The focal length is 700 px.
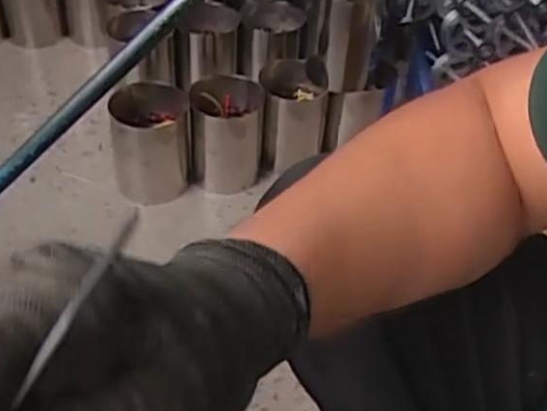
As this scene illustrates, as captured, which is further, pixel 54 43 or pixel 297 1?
pixel 54 43

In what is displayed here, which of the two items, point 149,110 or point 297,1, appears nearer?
point 149,110

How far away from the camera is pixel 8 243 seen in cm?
104.8

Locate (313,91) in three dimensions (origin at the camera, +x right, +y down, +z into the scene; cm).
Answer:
(7.1, -20.1, 122.8)

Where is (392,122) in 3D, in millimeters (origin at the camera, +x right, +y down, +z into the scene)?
(69, -48, 402)

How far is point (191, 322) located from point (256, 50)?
123.6cm

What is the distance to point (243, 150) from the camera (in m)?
1.159

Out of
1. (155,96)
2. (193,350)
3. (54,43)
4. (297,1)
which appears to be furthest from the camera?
(54,43)

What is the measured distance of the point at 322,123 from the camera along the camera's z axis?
3.845ft

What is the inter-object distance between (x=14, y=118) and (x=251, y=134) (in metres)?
0.469

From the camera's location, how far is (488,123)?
15.64 inches

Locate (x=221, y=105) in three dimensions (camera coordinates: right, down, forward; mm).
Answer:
(-88, -168, 1180)

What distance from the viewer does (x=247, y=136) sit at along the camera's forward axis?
1137 millimetres

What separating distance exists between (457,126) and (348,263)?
10.5 centimetres

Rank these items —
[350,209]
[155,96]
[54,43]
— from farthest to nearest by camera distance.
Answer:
[54,43], [155,96], [350,209]

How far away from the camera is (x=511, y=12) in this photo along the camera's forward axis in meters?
1.036

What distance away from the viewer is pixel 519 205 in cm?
40.1

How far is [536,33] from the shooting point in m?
1.085

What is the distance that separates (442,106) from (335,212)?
10.6 cm

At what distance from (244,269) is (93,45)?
1.317 m

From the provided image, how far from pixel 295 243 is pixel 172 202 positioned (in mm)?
812

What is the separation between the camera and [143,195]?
114.4 centimetres

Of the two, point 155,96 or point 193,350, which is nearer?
point 193,350
